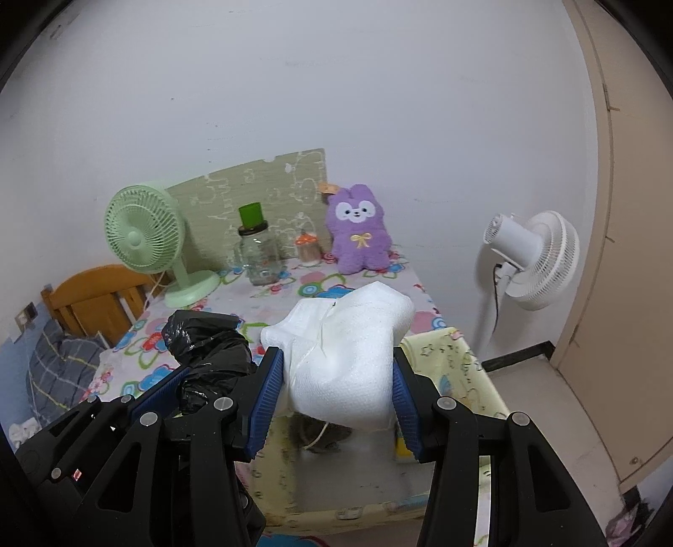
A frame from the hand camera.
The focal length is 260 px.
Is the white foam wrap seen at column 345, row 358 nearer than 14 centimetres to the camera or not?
yes

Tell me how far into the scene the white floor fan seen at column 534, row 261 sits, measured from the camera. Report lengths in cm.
around 51.8 centimetres

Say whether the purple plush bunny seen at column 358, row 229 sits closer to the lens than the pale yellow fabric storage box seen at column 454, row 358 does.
no

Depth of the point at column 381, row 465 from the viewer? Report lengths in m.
around 0.211 metres

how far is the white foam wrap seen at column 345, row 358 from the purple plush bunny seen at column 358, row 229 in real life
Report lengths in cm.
around 48.1 centimetres

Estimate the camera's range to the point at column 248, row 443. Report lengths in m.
around 0.065 metres

